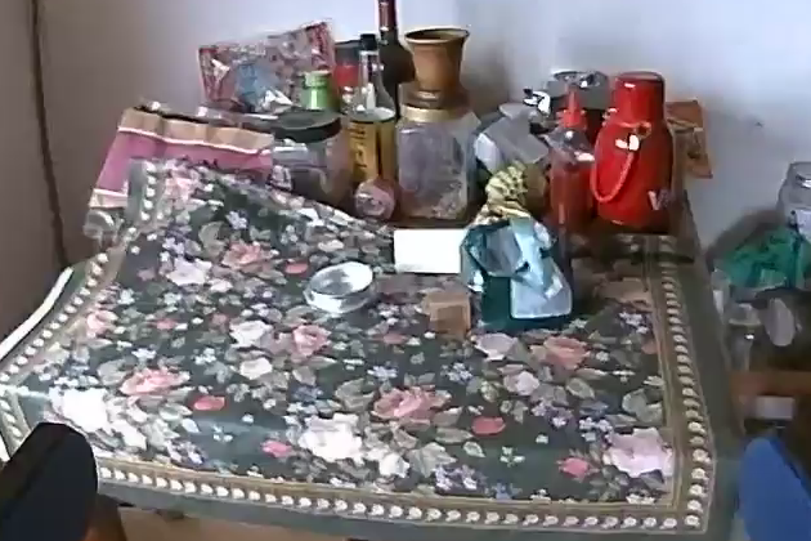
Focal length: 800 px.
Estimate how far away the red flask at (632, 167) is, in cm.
94.8
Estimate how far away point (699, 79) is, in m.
1.183
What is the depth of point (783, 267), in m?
1.084
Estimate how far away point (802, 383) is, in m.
1.076
